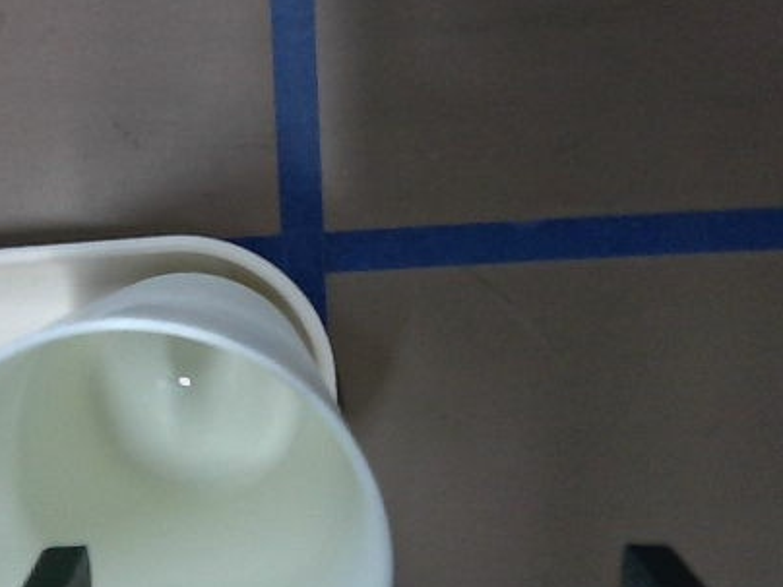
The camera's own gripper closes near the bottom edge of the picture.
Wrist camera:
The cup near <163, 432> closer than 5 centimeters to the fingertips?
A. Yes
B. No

B.

